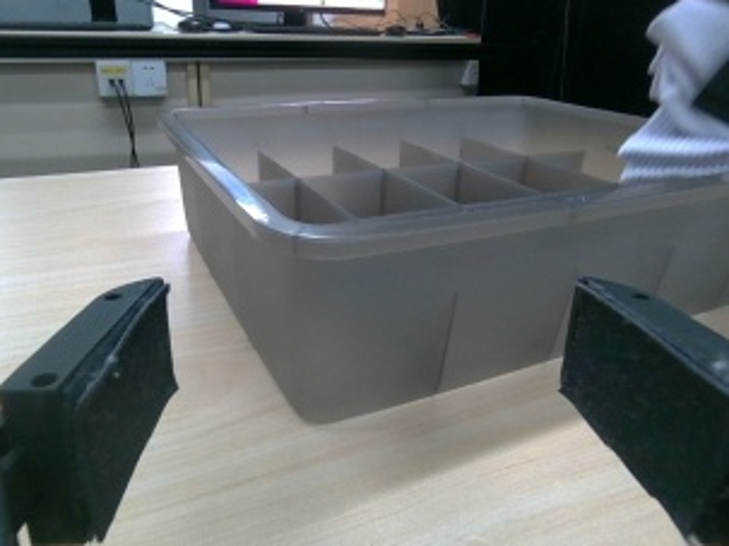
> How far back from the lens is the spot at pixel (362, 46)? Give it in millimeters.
About 1307 mm.
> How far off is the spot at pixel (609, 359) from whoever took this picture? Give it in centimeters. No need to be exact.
It's 9 cm away.
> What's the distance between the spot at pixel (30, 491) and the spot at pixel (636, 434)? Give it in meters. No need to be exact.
0.09 m or so.
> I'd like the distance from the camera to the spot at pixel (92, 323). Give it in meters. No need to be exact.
Roughly 0.08 m.
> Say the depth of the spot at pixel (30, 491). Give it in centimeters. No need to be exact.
The camera is 6 cm from the spot at pixel (30, 491).
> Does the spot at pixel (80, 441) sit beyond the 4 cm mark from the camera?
yes
